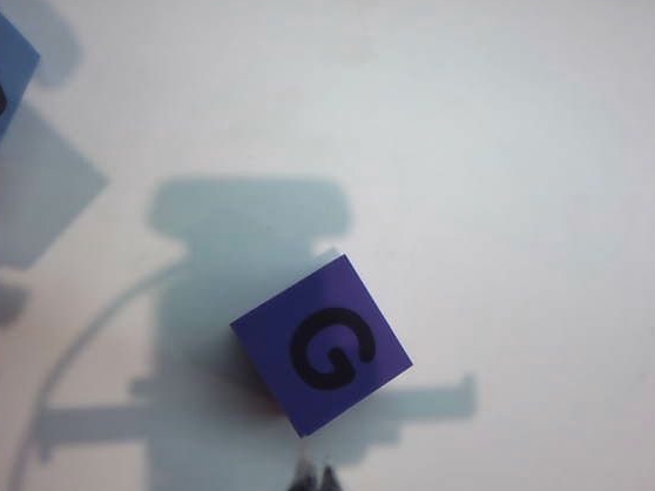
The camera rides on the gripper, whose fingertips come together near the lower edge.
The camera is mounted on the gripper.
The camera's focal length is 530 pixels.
**Is the purple block @ (x=319, y=341) inside 5.5 cm of the manipulator's finger tips?**
no

